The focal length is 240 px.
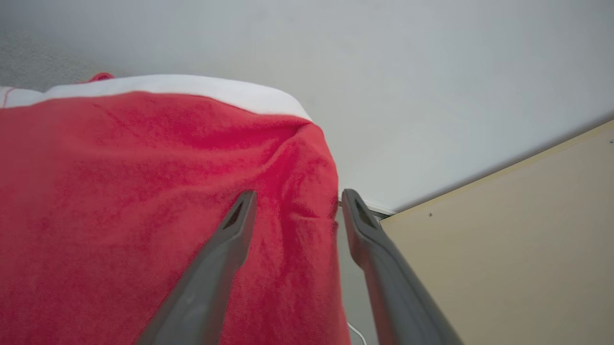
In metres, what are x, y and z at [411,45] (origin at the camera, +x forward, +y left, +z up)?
(0.364, -0.165, 0.229)

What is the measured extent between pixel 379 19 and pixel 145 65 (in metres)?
0.354

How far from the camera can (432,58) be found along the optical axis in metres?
0.377

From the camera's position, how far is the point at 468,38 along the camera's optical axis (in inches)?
13.49

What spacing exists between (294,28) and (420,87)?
0.242 metres

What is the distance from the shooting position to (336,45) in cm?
35.8

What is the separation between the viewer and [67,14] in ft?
0.907

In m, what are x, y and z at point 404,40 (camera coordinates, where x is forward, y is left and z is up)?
(0.357, -0.150, 0.233)

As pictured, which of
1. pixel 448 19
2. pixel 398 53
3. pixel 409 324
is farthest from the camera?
pixel 398 53

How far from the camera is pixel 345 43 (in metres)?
0.357

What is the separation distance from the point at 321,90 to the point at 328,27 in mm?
102

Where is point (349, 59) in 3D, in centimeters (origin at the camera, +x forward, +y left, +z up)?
(37.8, -6.9, 21.3)

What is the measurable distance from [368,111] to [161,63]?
0.359 m

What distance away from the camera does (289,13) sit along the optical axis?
316 mm

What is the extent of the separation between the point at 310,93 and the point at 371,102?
0.119m

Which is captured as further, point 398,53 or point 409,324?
point 398,53

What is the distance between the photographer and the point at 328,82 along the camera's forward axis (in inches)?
16.07

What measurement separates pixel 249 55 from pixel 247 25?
0.136 feet

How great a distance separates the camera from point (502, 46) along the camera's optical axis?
1.147 feet

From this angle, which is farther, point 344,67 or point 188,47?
point 344,67

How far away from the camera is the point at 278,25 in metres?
0.326

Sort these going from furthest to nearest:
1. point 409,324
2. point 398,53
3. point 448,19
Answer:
point 398,53 → point 448,19 → point 409,324
